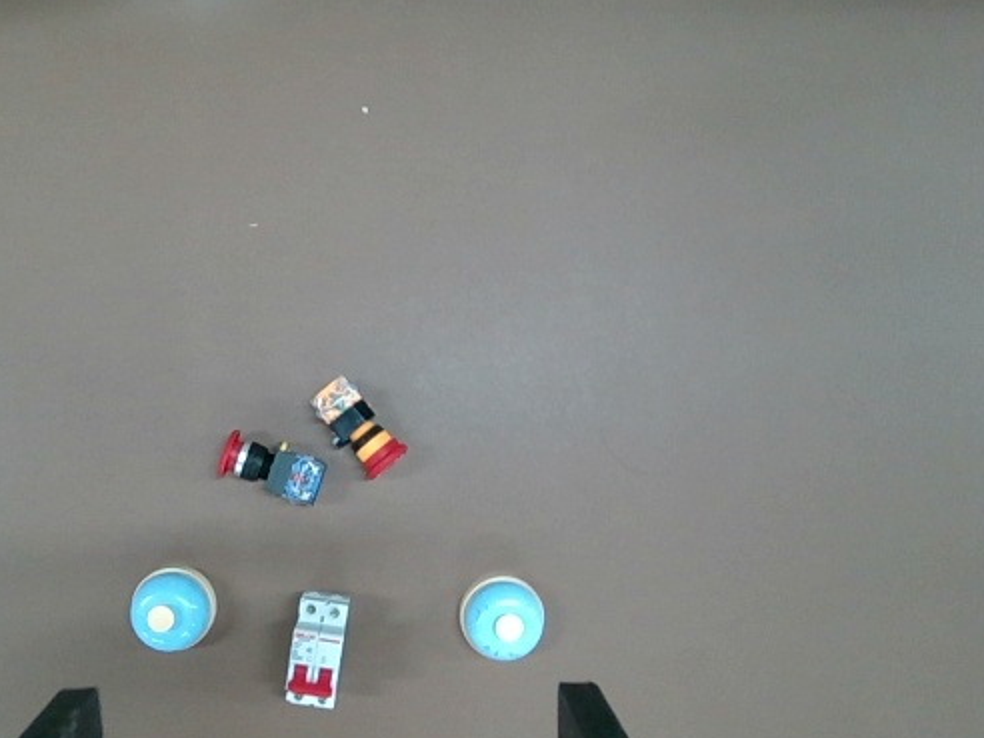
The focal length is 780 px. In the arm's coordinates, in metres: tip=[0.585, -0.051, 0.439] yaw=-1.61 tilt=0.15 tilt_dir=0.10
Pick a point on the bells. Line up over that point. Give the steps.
Bells: at (175, 609)
Where the gripper would land: (375, 514)
Error right in the image ~ -0.147 m
Error up in the image ~ -0.063 m
Image right, in the arm's axes = (cos(yaw), sin(yaw)) = (cos(-1.61), sin(-1.61)) = (-0.039, -0.999)
Image up, in the arm's axes = (-sin(yaw), cos(yaw)) = (0.999, -0.039)
Move = error right * image right + error up * image up = -0.147 * (-0.039, -0.999) + (-0.063) * (0.999, -0.039) = (-0.057, 0.149) m
Target = tip + move = (0.585, -0.051) + (-0.057, 0.149) = (0.528, 0.098) m
Distance to move = sqrt((-0.057)**2 + 0.149**2) = 0.160 m
Lined up to begin with (within 0.02 m)? 0.160 >= 0.02, so no
